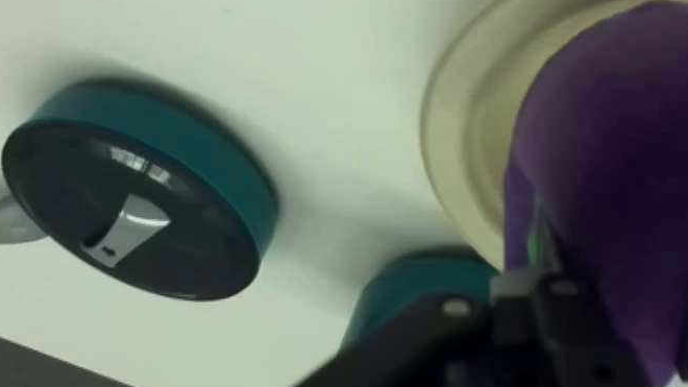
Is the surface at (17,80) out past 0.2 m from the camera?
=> yes
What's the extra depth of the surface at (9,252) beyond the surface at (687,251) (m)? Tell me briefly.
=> Around 0.338 m deeper.
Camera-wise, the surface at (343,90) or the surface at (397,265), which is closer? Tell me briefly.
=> It's the surface at (343,90).
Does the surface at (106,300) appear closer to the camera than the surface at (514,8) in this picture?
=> no
